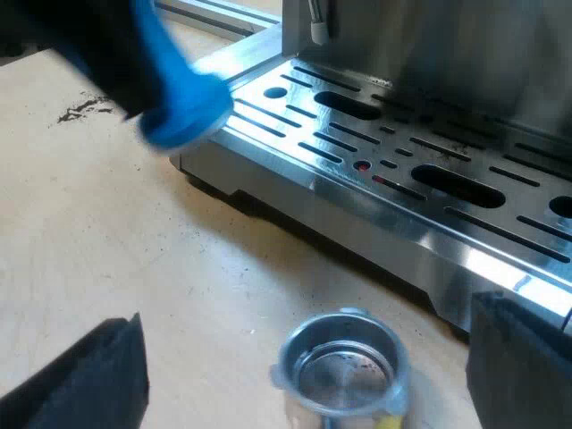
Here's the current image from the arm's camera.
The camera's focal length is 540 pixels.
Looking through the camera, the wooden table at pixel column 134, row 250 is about 37.5 cm away.
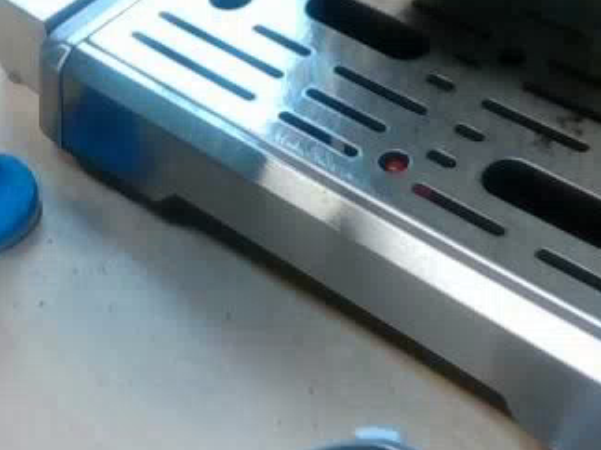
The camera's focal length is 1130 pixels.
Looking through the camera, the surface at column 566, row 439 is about 35.6 cm away.
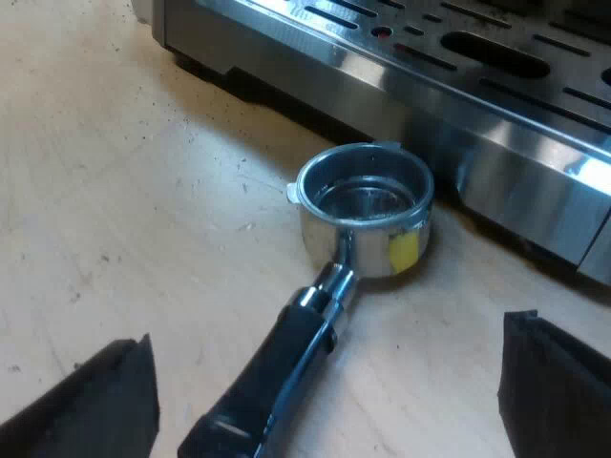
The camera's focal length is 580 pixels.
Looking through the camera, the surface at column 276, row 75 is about 32.0 cm away.
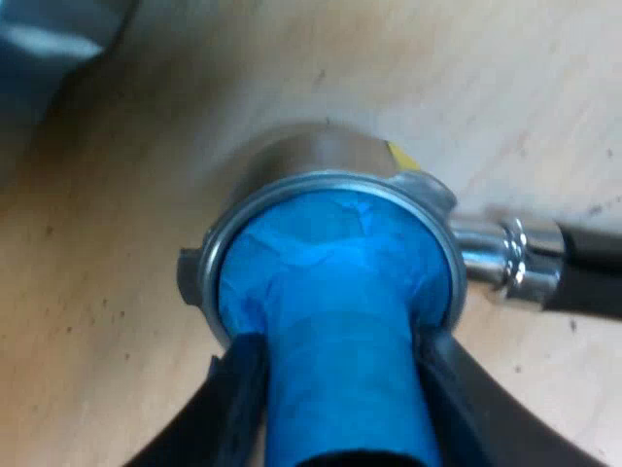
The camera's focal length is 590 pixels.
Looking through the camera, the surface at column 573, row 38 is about 16.8 cm away.
